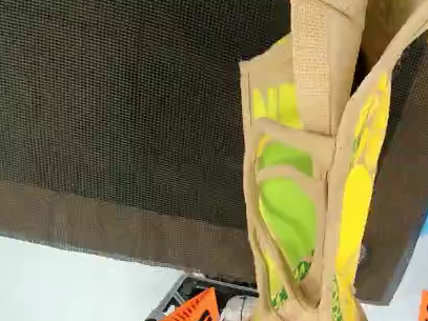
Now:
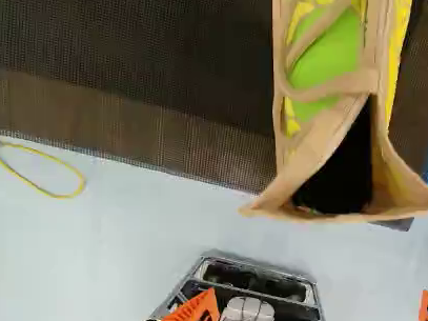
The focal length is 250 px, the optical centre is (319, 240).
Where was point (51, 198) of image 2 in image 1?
hidden
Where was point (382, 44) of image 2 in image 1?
[324, 283]
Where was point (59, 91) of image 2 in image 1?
[37, 192]
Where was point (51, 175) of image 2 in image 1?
hidden
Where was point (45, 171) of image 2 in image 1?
hidden
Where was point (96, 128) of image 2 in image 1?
[77, 226]
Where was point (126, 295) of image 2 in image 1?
[128, 311]
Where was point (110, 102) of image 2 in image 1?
[88, 203]
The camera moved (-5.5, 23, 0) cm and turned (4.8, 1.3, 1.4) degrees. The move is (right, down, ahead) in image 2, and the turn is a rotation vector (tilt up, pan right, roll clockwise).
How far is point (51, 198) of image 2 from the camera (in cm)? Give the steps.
Match in image 1: hidden, so can't triangulate
Estimated depth ≈ 106.0 cm
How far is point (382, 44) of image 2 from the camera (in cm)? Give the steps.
Match in image 1: (324, 283)
Lens distortion: small
With the camera's turn undone = (324, 283) rotated by (-4.8, -1.3, -1.4) degrees = (320, 305)
Disparity in y = 305 - 44 = 261 px
Pixels from centre = 305 - 240 = 65 px
Depth = (focal length × move down - pixels from centre × move ahead) / disparity = (250 × 23 - 65 × 0) / 261 = (5750 - 0) / 261 = 5750 / 261 = 22.0 cm
